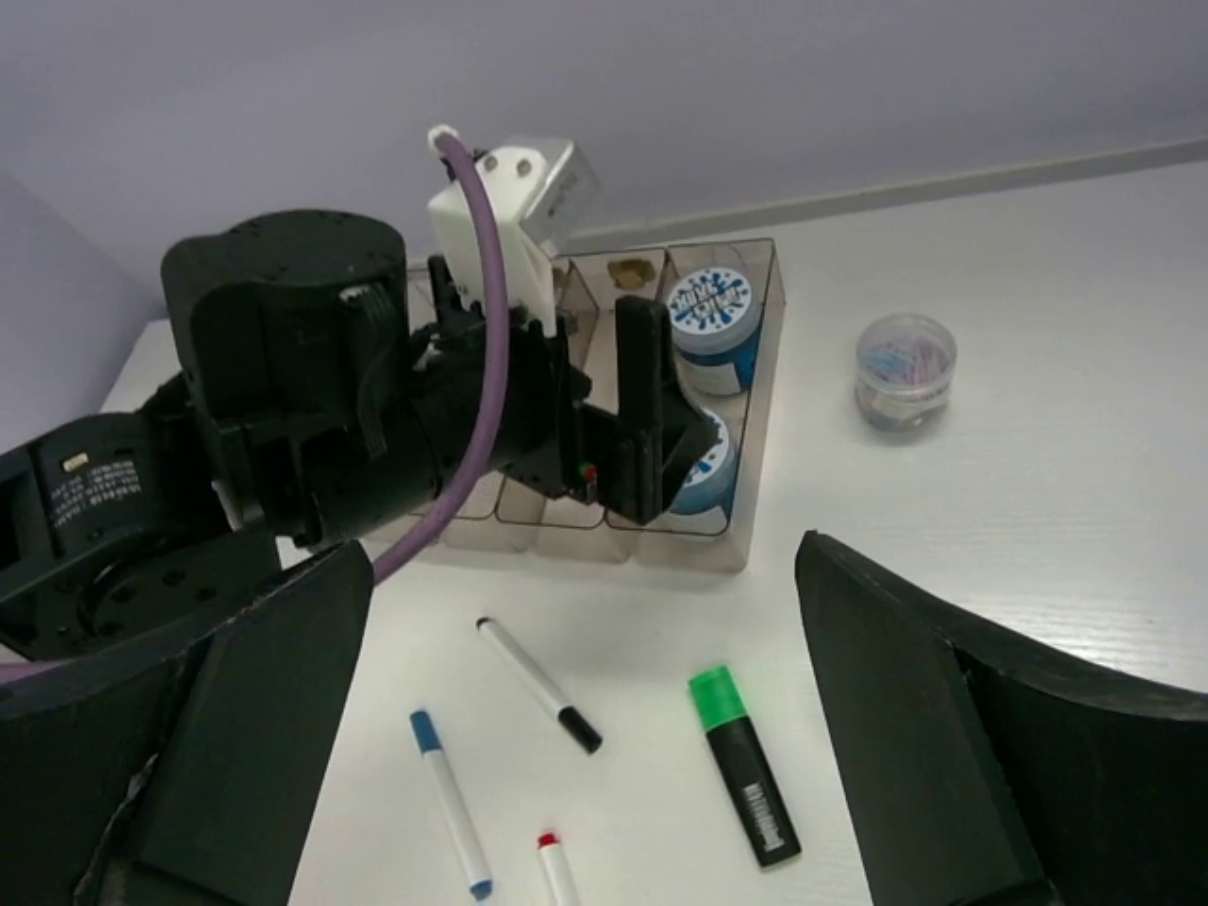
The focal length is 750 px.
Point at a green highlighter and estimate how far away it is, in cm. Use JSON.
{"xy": [740, 765], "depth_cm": 40.4}
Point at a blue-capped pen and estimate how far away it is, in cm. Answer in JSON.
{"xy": [450, 803], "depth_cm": 45.6}
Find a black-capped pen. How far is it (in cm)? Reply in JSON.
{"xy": [538, 686], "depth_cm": 47.7}
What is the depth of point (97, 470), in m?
0.23
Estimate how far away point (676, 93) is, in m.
0.57
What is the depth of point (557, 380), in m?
0.31
